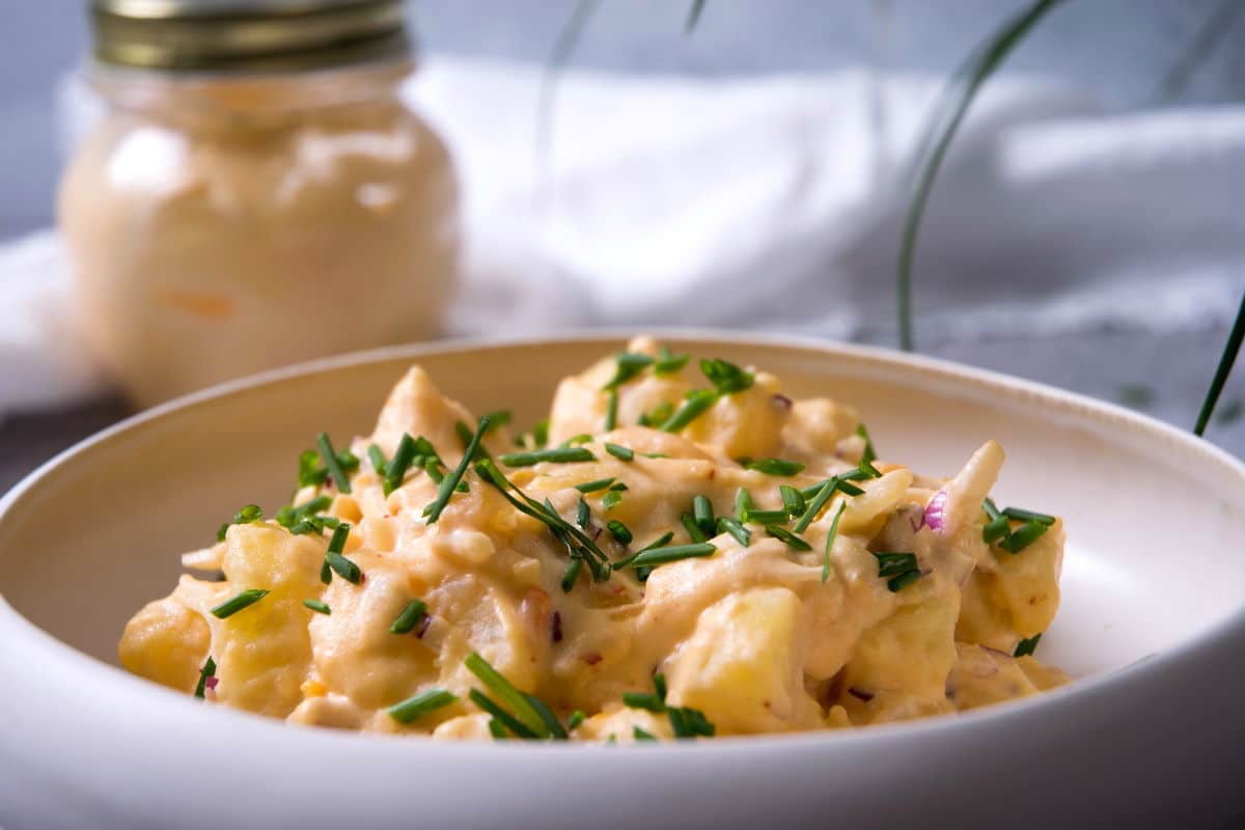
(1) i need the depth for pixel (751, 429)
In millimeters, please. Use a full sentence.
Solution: The camera sees pixel (751, 429) at a depth of 385 millimeters.
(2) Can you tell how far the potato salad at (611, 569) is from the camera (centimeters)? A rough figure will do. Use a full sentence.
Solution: In camera coordinates, the potato salad at (611, 569) has a depth of 34 centimeters.
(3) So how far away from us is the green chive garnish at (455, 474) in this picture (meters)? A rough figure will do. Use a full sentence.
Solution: The distance from the camera to the green chive garnish at (455, 474) is 0.34 meters.
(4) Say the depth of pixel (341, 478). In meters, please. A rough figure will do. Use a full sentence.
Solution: The camera sees pixel (341, 478) at a depth of 0.38 meters.
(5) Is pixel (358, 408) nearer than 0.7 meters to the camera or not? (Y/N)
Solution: Y
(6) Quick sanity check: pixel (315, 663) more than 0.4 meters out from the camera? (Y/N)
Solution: N
